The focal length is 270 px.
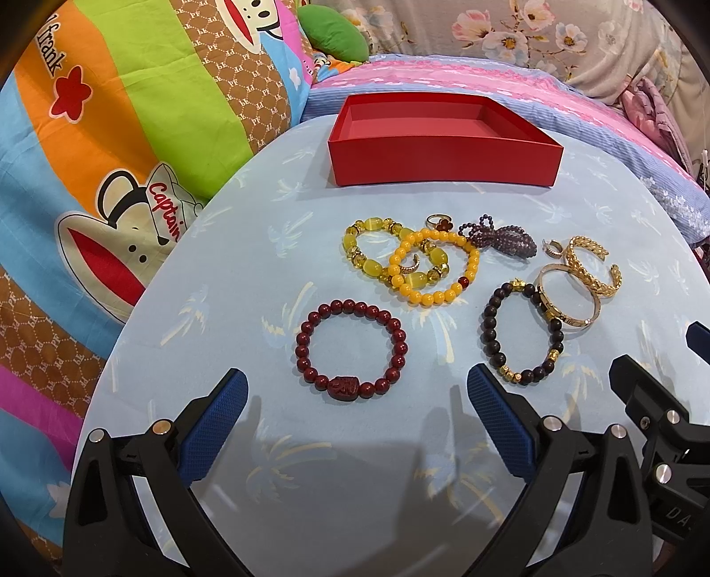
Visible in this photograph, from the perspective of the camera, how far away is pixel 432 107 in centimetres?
37.0

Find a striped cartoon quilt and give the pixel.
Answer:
(111,133)

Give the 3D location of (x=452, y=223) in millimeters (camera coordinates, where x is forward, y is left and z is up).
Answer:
(205, -78, 52)

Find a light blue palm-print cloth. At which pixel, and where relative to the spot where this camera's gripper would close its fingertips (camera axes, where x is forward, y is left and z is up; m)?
(355, 466), offset (-0.021, 0.000, -0.049)

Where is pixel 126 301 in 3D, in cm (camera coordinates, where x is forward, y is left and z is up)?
(22.8, 25.9, -1.5)

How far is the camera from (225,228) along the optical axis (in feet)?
0.783

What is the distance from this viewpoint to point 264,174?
0.989 ft

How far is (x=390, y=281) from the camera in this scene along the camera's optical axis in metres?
0.173

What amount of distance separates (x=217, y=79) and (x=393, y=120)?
286 millimetres

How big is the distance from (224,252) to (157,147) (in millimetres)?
177

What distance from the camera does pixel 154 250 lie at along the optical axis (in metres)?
0.250

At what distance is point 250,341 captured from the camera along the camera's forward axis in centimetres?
16.0

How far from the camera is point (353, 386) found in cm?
13.0

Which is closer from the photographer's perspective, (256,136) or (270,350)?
(270,350)

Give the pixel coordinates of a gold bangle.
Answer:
(572,323)

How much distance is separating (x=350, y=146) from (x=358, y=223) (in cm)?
7.7

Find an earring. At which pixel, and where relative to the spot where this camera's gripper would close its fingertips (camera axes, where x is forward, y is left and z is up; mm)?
(552, 249), offset (47, -160, 66)

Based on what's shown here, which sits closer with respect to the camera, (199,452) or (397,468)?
(199,452)

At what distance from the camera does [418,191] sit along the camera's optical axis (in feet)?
0.779

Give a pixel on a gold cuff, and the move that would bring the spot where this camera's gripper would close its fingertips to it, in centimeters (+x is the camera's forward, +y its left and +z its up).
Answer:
(589,271), offset (2.8, -18.9, 4.8)

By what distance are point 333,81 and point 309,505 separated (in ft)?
2.519

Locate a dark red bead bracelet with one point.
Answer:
(341, 387)

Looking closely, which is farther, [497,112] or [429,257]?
[497,112]
